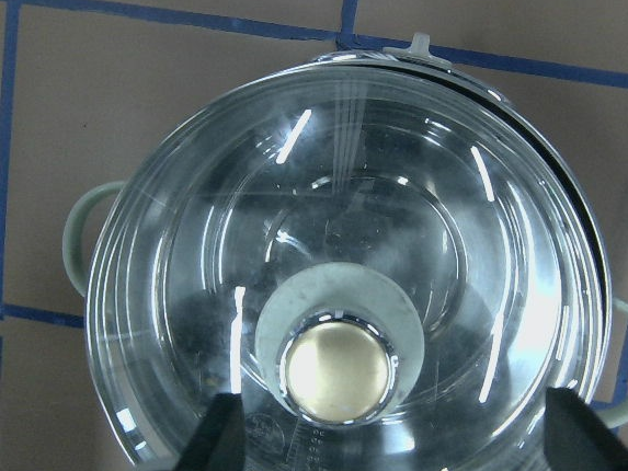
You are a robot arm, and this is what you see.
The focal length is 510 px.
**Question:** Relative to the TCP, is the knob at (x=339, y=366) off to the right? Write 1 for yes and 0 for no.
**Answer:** 0

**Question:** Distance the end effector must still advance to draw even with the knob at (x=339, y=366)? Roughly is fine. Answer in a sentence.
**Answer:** The approach depth from the fingertips to the knob at (x=339, y=366) is about 0.02 m.

